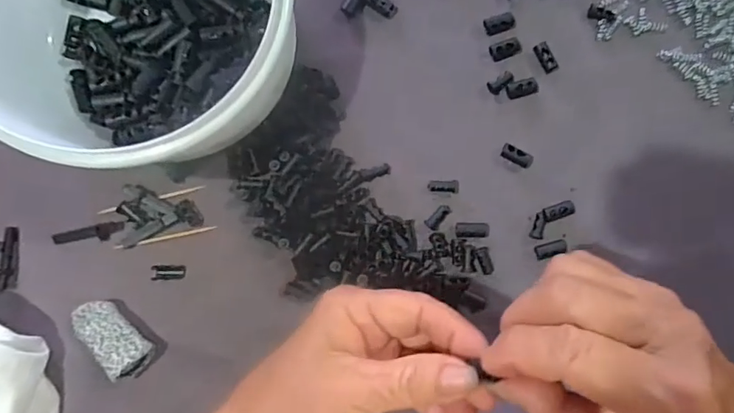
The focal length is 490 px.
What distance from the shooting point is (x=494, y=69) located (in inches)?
11.98

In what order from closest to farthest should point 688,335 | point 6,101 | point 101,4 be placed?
point 688,335
point 6,101
point 101,4

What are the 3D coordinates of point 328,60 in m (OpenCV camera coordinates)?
(-0.021, -0.090, 0.309)

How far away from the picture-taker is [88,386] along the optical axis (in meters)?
0.315

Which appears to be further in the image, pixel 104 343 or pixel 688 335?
pixel 104 343

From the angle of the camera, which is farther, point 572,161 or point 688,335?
point 572,161

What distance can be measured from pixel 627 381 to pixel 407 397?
9.0 cm

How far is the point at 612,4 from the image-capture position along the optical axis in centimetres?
29.5

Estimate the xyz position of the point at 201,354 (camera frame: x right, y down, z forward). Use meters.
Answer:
(-0.095, 0.088, 0.310)

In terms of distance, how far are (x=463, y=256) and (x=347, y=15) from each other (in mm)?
165

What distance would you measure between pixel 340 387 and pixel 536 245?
0.151 metres

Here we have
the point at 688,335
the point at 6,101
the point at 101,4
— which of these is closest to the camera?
the point at 688,335

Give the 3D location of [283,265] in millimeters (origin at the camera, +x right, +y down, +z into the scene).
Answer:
(-47, 35, 303)

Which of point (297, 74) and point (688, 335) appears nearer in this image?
point (688, 335)

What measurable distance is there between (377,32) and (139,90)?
139 millimetres

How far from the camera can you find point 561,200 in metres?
0.296

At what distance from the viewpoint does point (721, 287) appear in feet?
0.940

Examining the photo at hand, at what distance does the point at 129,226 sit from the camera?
0.314 metres

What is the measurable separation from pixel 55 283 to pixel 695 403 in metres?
0.332

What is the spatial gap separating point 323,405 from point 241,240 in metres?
0.127

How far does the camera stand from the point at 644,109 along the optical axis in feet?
0.961

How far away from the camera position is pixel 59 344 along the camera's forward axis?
12.37 inches

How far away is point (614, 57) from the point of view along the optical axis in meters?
0.295
